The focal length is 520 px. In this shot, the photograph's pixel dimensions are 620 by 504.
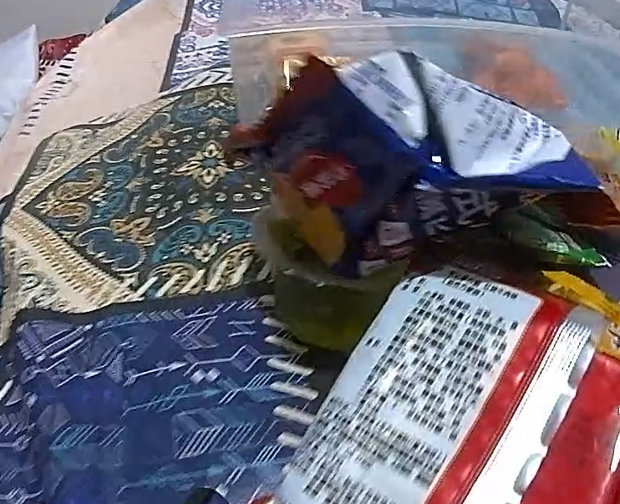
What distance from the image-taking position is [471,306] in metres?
0.112

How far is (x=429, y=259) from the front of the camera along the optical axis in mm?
127

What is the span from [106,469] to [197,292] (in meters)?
0.077

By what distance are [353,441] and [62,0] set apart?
1584mm

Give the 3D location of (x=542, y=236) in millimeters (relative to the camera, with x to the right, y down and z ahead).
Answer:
(82, -8, 171)

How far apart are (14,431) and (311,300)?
0.406 ft

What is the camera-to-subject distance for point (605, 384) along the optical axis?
8.7 cm

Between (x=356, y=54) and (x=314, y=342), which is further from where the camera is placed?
(x=356, y=54)

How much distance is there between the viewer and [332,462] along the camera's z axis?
104 mm

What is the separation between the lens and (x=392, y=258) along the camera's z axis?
126 millimetres

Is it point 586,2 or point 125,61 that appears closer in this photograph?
point 586,2

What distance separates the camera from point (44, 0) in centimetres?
123.2

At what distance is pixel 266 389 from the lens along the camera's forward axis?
0.503ft

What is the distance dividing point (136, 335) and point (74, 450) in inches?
1.88

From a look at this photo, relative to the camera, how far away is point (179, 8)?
451 millimetres

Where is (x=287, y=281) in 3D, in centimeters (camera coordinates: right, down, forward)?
(-0.6, 0.8, 14.8)

